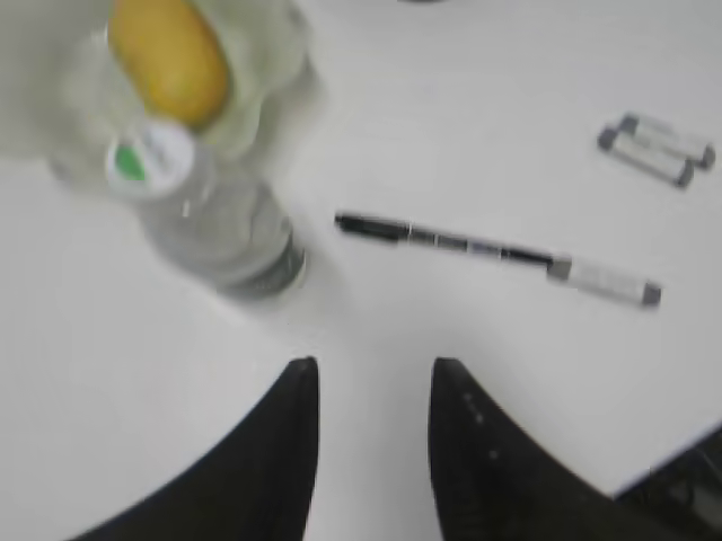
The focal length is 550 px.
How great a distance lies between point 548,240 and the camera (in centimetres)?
35.1

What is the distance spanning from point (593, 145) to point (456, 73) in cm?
10.5

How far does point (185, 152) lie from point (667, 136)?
31.7 cm

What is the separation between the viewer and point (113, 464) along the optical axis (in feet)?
1.045

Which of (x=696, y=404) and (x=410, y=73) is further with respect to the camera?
(x=410, y=73)

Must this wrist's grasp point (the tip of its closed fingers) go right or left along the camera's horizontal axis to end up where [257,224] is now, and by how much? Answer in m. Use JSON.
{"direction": "left", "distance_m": 0.047}

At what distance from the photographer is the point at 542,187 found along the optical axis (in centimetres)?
36.2

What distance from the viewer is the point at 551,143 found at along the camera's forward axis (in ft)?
1.217

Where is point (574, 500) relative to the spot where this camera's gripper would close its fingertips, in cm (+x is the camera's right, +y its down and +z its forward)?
(2.4, -0.1, -5.2)

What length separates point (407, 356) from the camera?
0.332 meters

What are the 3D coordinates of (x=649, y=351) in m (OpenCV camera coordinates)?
(0.169, 0.060, 0.329)

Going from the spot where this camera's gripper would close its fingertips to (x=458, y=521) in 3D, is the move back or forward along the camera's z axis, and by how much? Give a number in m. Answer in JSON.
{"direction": "back", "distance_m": 0.029}

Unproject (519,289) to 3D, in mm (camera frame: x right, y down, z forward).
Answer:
(97, 24, 342)

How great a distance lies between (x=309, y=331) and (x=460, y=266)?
0.102 m

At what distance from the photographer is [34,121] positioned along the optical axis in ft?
1.156

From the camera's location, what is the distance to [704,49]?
0.389 meters

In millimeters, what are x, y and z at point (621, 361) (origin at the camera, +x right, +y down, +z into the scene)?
(152, 65, 328)

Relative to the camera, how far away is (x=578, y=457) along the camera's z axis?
314 millimetres

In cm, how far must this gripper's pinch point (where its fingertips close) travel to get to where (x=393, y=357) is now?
21.5

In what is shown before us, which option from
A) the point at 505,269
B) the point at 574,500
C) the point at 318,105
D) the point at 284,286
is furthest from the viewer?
the point at 318,105

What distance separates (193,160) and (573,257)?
24.9cm

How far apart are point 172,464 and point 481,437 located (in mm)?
281

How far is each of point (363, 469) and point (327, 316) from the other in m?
0.090

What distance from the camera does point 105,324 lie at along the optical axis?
343mm

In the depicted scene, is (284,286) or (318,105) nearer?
(284,286)

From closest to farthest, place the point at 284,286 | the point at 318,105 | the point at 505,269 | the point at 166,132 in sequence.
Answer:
the point at 166,132 < the point at 284,286 < the point at 505,269 < the point at 318,105
